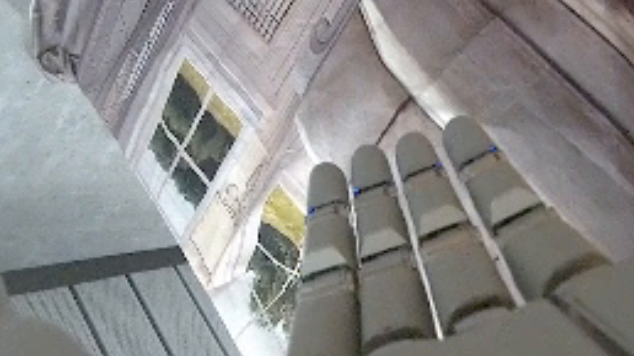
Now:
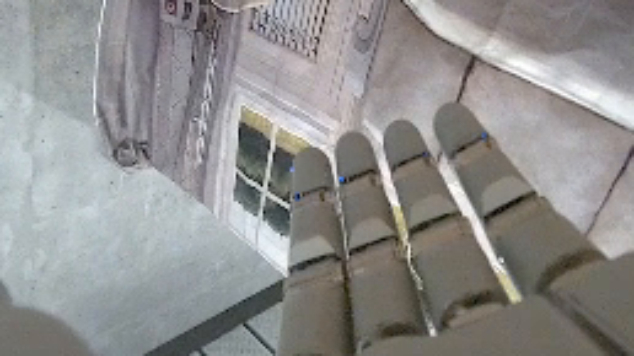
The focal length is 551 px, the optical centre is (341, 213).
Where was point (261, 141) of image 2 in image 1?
[193, 100]
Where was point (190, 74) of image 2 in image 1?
[143, 7]
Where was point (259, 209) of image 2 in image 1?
[171, 166]
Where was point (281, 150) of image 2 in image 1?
[210, 117]
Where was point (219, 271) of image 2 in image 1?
[116, 214]
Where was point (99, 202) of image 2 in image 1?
[8, 98]
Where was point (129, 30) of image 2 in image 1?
out of view
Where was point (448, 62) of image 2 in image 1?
[386, 93]
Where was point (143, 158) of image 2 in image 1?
[70, 71]
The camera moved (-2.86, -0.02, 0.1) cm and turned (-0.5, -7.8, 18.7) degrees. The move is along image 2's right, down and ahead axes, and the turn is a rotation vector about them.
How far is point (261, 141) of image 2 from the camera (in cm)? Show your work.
In image 1: (193, 100)
Lens distortion: small, but non-square pixels can throw off triangulation
Estimated depth ≈ 95.1 cm
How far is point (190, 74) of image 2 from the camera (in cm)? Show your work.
In image 1: (143, 7)
Lens distortion: small, but non-square pixels can throw off triangulation
Estimated depth ≈ 103.9 cm
